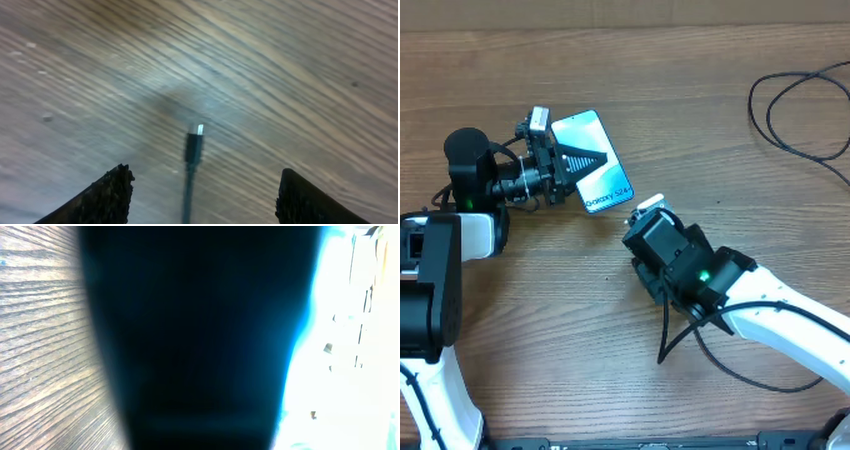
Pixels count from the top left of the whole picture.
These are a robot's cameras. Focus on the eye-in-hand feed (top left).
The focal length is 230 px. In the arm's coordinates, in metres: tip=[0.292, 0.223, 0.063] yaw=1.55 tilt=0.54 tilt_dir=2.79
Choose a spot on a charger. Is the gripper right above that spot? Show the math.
Charger: at (190, 156)
Where the gripper would land: (190, 151)
Offset right in the picture ≈ 0.000 m
Offset up in the picture ≈ -0.003 m
Picture right, in the arm's axes = (cos(yaw), sin(yaw)) = (cos(1.55), sin(1.55)) = (0.021, 1.000)
Picture up, in the arm's axes = (-sin(yaw), cos(yaw)) = (-1.000, 0.021)
Move = offset right * picture right + offset up * picture up = 0.000 * (0.021, 1.000) + (-0.003) * (-1.000, 0.021) = (0.003, 0.000) m
Target = tip + move = (0.292, 0.223) + (0.003, 0.000) = (0.295, 0.223) m
Distance to move = sqrt(0.003^2 + 0.000^2) = 0.003 m
Lined up (within 0.02 m)? 0.003 < 0.02, so yes
